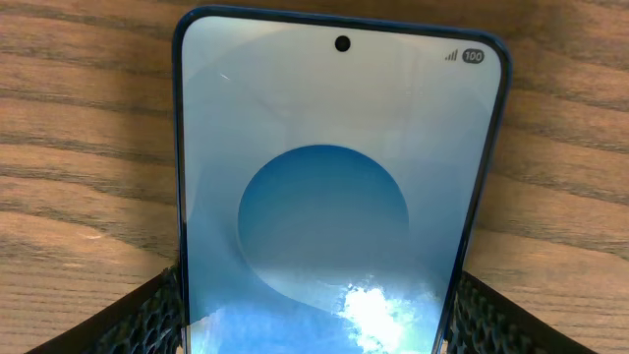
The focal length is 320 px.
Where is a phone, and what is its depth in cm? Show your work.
Position in the image: (339, 109)
Opposite edges: (178, 179), (483, 179)
Size in pixels = 483 - 178 = 305 px
Physical size ≈ 7.5 cm
Depth = focal length * physical size / size in pixels = 320 * 7.5 / 305 = 7.9 cm
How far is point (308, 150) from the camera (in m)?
0.076
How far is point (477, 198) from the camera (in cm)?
8.2
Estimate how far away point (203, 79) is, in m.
0.071
